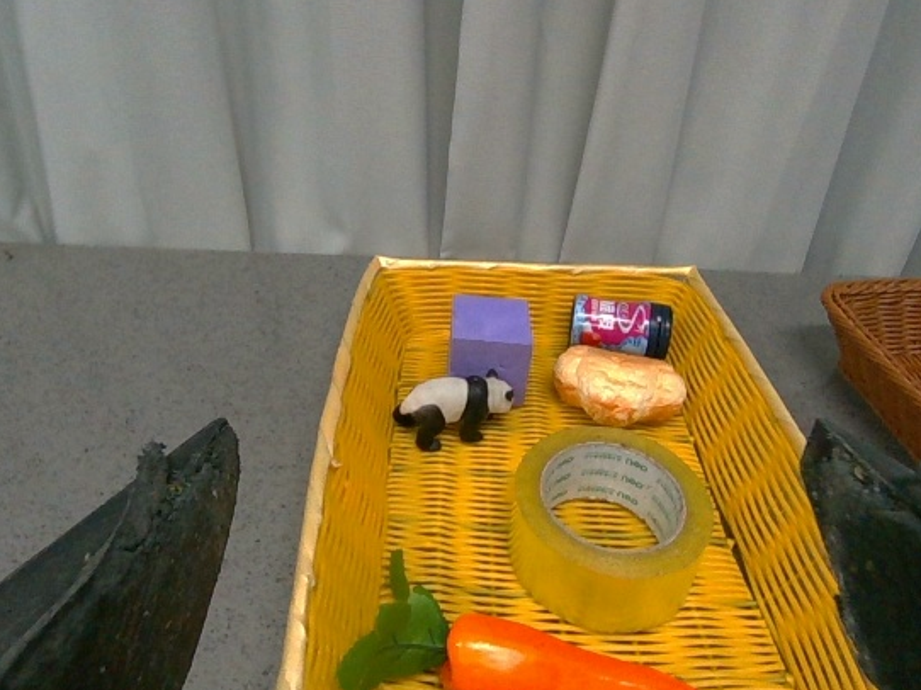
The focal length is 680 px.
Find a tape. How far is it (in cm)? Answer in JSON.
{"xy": [600, 588], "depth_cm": 35.0}
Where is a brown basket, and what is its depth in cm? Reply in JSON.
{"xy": [915, 337], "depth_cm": 59.5}
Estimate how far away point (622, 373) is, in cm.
48.0
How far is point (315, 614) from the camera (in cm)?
30.4
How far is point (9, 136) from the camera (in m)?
0.68
